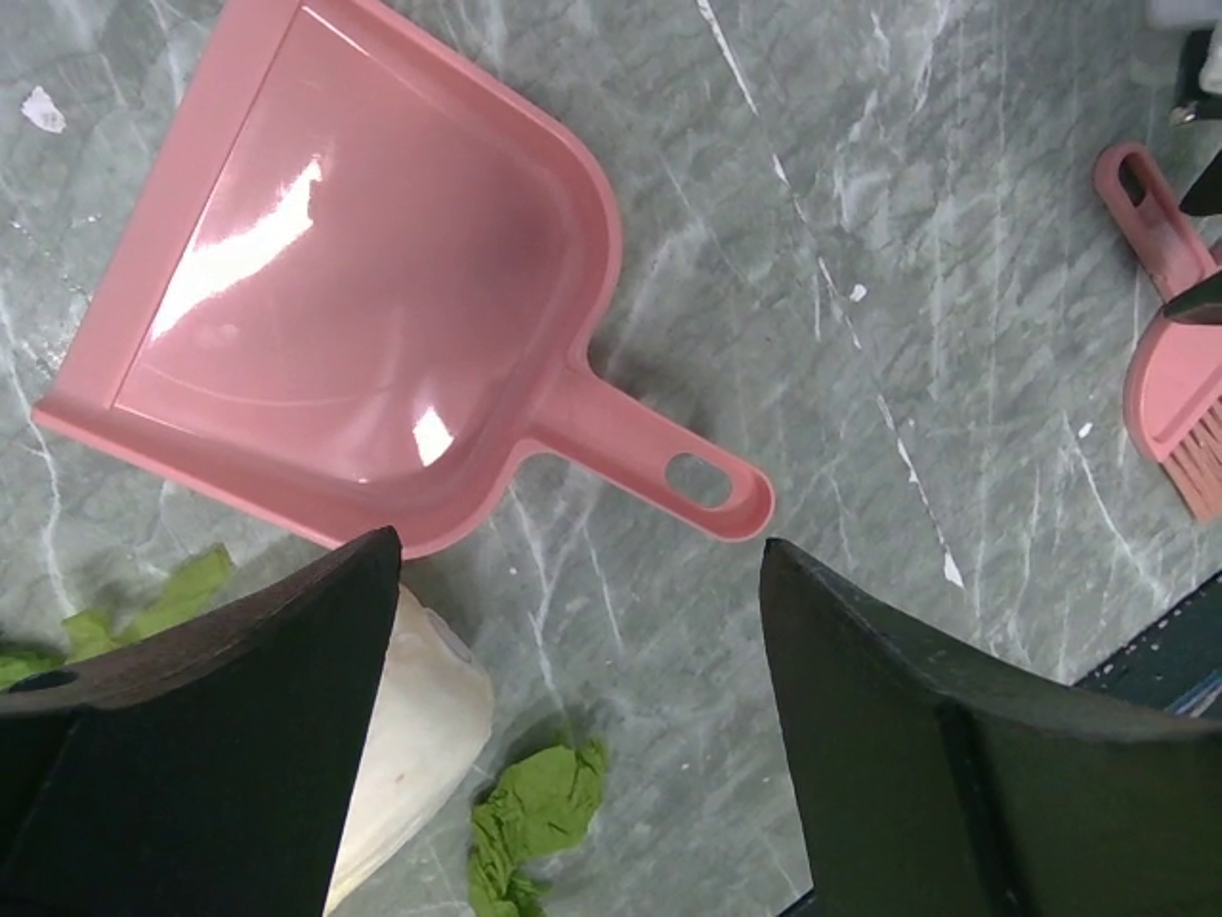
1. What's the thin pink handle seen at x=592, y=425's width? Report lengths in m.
0.026m.
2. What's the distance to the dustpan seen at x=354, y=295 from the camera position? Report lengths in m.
0.227m.
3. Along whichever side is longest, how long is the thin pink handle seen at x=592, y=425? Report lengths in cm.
8.0cm.
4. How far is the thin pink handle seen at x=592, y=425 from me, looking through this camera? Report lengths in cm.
22.9cm.
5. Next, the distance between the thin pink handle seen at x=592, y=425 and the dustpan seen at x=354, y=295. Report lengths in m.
0.083m.
